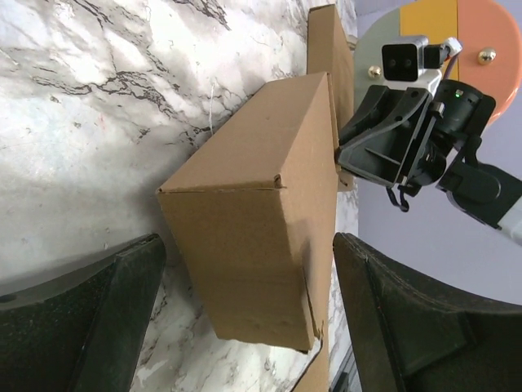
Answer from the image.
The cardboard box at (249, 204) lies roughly 3.9 centimeters from the fingertips.
